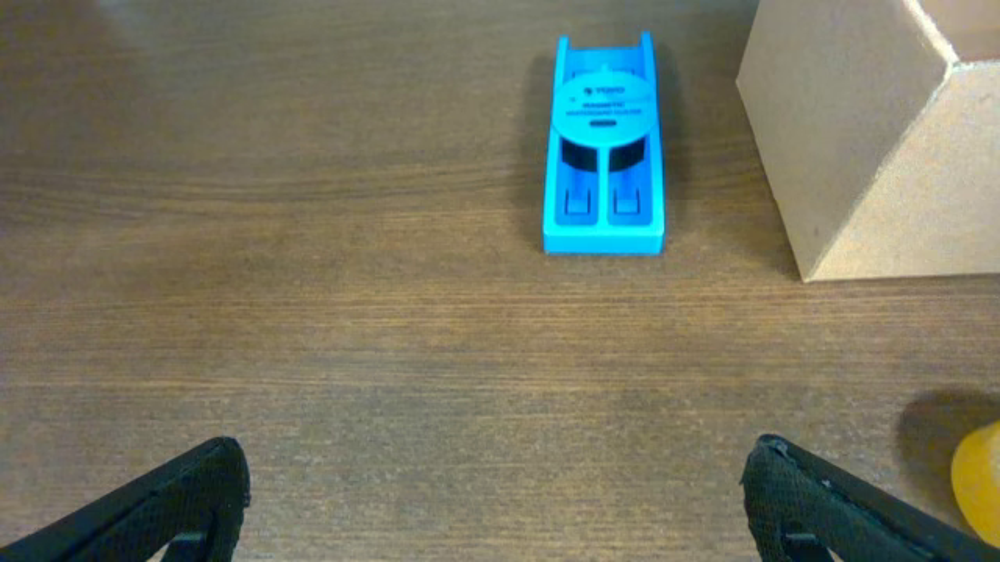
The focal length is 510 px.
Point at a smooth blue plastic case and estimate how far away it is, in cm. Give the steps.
Position in the image: (605, 195)
Edge pixels: (549, 143), (660, 143)
Size in pixels = 660 - 549 = 111 px
Actual size: about 5.2 cm
Distance from the camera = focal length * actual size / size in pixels = 510 * 5.2 / 111 = 23.9 cm
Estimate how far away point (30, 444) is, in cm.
22.6
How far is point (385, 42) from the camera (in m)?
0.35
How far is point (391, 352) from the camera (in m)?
0.23
